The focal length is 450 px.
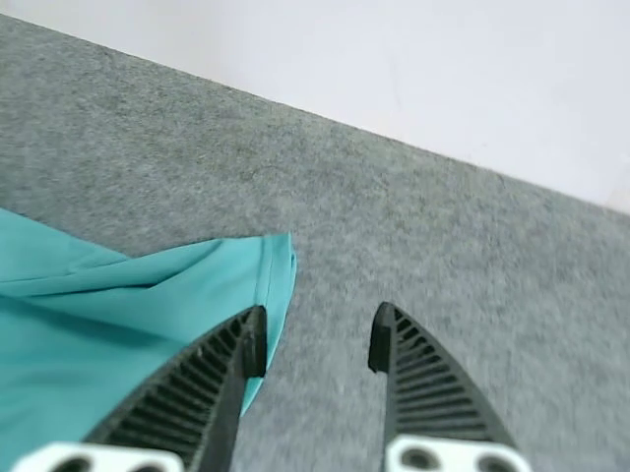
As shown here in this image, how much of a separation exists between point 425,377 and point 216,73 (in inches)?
13.81

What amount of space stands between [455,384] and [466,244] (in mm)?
263

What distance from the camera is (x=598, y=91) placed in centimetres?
32.3

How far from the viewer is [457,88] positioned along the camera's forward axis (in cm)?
34.6

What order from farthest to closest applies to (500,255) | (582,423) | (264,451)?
(500,255) > (582,423) > (264,451)

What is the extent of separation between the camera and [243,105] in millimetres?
380

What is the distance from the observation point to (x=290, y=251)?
30.3 cm

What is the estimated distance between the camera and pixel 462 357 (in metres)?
0.286

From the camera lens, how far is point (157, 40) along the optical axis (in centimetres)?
37.8

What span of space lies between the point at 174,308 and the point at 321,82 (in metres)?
0.217

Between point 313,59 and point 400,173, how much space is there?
115mm

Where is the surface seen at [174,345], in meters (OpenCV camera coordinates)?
(-0.076, 0.066, 0.257)

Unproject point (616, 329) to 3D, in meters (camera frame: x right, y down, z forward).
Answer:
(0.222, 0.071, 0.321)

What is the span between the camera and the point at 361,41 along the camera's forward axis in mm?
337

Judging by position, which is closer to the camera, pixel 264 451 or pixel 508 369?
pixel 264 451

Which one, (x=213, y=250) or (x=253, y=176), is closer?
(x=213, y=250)

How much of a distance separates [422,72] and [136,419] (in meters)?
0.325

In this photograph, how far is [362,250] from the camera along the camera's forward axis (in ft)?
1.050

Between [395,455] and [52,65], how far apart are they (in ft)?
1.335

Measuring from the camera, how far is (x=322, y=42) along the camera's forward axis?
1.132 feet

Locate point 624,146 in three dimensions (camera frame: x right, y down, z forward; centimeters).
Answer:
(24.7, -6.6, 34.9)

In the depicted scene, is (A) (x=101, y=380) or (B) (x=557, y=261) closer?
(A) (x=101, y=380)

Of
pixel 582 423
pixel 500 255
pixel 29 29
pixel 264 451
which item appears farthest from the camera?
pixel 29 29
